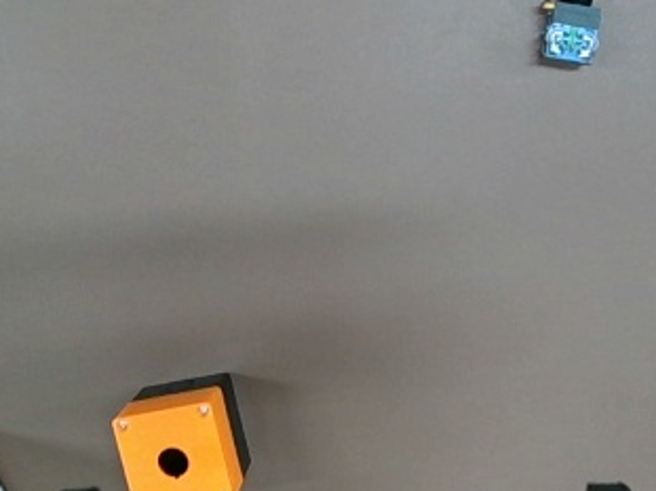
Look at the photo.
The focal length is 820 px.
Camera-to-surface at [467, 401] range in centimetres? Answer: 62.3 centimetres.
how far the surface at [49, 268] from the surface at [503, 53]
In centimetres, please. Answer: 37.4 centimetres.
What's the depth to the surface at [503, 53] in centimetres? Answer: 56.9 centimetres.
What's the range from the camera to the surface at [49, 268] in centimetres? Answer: 63.7 centimetres.
